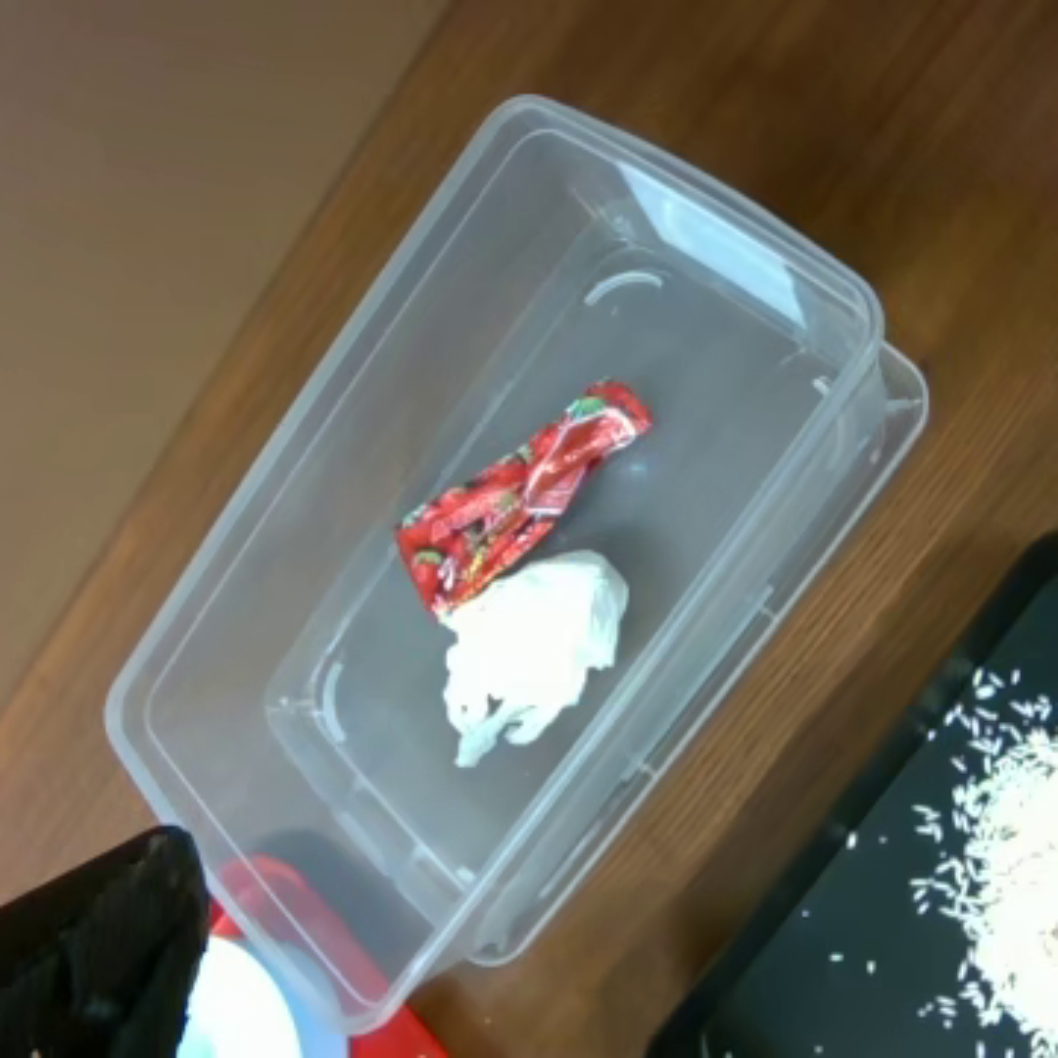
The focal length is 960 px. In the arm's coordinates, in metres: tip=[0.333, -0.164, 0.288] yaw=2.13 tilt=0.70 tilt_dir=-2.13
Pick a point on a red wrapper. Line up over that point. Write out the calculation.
Red wrapper: at (518, 498)
Going straight down, the gripper lands at: (932, 753)
Gap right in the picture ≈ -0.175 m
Gap up in the picture ≈ 0.109 m
Picture right, in the arm's axes = (cos(yaw), sin(yaw)) = (cos(2.13), sin(2.13)) = (-0.531, 0.848)
Picture up, in the arm's axes = (-sin(yaw), cos(yaw)) = (-0.848, -0.531)
Move = gap right × picture right + gap up × picture up = -0.175 × (-0.531, 0.848) + 0.109 × (-0.848, -0.531) = (0.000, -0.206) m
New position = tip + move = (0.333, -0.164) + (0.000, -0.206) = (0.333, -0.370) m
Distance to move = √(0.000² + (-0.206)²) = 0.206 m
Lined up already (within 0.02 m)? 0.206 ≥ 0.02, so no
